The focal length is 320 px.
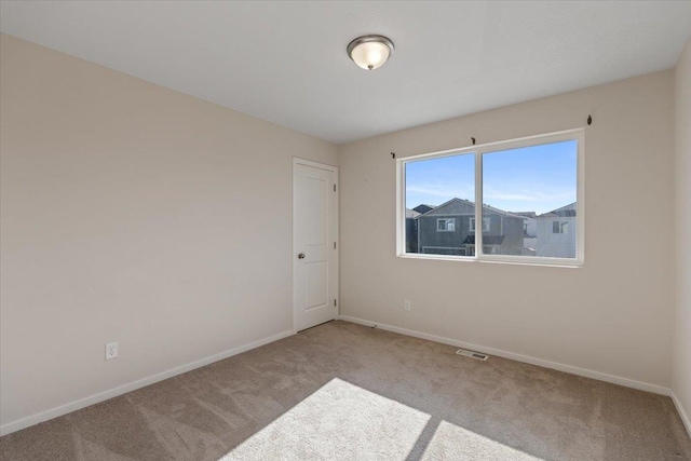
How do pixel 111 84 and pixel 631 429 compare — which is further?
pixel 111 84

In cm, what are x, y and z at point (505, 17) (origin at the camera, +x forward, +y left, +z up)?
(186, -95, 126)

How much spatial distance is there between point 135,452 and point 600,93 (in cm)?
428

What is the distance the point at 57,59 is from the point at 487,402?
3.96 metres

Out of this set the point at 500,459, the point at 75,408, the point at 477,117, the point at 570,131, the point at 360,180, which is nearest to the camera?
the point at 500,459

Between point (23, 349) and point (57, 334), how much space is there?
18 cm

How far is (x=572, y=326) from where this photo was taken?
2.81m

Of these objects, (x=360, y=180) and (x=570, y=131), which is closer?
(x=570, y=131)

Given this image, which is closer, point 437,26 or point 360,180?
point 437,26

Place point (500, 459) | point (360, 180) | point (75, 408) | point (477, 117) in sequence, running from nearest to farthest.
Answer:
point (500, 459) < point (75, 408) < point (477, 117) < point (360, 180)

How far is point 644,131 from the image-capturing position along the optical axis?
2504 millimetres

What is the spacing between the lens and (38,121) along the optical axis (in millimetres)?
2117

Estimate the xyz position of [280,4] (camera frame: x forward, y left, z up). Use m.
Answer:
(1.75, 0.36, 1.25)

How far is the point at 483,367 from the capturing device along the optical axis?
2951 millimetres

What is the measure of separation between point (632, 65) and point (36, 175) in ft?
14.1

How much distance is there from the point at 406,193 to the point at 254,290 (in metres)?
2.20

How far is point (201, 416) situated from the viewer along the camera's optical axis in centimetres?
219

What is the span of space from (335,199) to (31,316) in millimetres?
3266

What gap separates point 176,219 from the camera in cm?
283

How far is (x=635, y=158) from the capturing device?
8.32 ft

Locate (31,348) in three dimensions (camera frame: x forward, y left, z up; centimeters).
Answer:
(209, 208, -78)

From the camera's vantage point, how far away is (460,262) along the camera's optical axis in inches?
137

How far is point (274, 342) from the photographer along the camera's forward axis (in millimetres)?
3609
